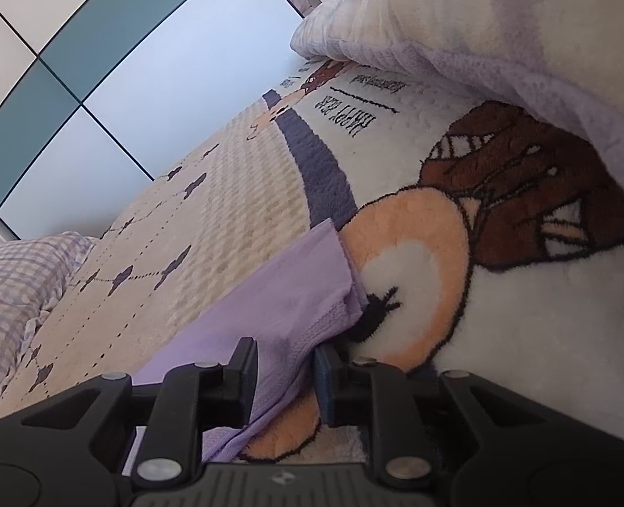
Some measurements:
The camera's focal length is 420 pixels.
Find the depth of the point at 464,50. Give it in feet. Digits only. 0.3
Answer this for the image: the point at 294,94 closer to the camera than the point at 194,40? Yes
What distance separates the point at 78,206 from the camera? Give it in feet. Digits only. 5.3
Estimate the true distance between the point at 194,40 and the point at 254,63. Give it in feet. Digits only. 0.8
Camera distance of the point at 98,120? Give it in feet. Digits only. 4.8
